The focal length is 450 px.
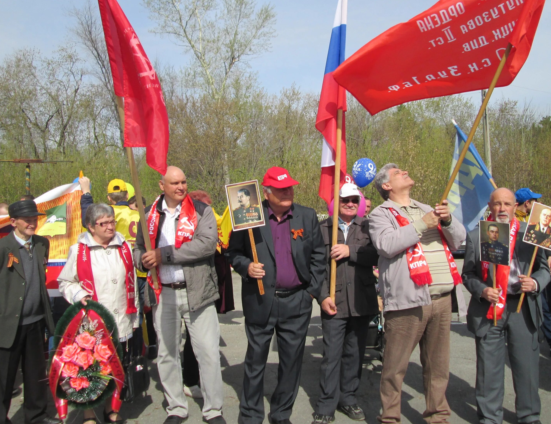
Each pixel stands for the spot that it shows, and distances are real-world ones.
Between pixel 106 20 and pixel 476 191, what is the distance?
4511mm

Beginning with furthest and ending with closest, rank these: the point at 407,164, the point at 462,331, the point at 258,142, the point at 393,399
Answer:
1. the point at 258,142
2. the point at 407,164
3. the point at 462,331
4. the point at 393,399

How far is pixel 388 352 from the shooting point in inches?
146

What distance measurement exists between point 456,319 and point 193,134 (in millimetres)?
12363

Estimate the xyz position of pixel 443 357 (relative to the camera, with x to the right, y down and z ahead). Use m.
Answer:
(1.37, 1.18, 3.71)

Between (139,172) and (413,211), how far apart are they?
19.7 metres

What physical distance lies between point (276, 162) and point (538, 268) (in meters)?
15.1

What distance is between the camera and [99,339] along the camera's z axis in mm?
3795

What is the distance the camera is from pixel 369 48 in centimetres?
387

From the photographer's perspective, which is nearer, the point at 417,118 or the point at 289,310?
the point at 289,310

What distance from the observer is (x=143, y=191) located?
1998cm

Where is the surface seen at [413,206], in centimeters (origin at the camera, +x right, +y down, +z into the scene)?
(117, -5, 385)

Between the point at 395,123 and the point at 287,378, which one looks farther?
the point at 395,123

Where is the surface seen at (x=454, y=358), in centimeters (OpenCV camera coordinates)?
(219, 179, 557)

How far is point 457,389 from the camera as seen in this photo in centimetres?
467

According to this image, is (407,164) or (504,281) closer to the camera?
(504,281)

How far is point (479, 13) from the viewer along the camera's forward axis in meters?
3.65

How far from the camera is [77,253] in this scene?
395cm

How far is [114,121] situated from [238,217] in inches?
1026

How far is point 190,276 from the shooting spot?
3.94 meters

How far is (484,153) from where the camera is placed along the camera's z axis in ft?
59.7

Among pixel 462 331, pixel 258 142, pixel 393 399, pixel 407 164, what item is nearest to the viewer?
pixel 393 399

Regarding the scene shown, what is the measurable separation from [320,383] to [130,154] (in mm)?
2557
